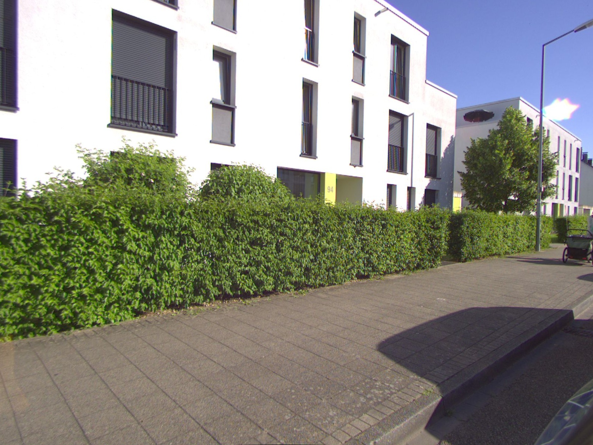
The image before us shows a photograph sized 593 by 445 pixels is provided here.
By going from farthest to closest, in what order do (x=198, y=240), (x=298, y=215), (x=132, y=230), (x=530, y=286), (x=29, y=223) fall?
(x=530, y=286) → (x=298, y=215) → (x=198, y=240) → (x=132, y=230) → (x=29, y=223)

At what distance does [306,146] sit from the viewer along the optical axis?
12.1 m

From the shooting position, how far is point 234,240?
217 inches

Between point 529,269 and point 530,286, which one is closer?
point 530,286

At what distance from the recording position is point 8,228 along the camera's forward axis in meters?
3.58

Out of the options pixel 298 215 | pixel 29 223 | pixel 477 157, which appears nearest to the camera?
pixel 29 223

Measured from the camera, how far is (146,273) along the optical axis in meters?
4.55

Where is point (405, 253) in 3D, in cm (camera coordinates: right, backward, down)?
(253, -868, 70)

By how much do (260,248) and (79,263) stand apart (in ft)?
8.23

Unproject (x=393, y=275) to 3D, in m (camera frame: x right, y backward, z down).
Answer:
(2.11, -8.14, 1.12)

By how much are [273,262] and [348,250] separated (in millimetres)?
1888

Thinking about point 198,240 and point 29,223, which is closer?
point 29,223

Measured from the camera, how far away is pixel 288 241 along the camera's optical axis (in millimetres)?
6062

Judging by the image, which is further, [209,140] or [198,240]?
[209,140]

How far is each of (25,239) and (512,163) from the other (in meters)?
17.5

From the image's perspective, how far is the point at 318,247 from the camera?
21.7 feet

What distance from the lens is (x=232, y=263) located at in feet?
17.7

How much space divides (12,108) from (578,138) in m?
44.2

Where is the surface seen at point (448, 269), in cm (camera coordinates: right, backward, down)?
(374, -923, 112)

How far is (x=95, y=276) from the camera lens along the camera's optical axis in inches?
163

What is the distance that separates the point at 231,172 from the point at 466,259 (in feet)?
27.3

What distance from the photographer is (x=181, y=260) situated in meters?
4.91

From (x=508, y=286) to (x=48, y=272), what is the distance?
7.75 metres
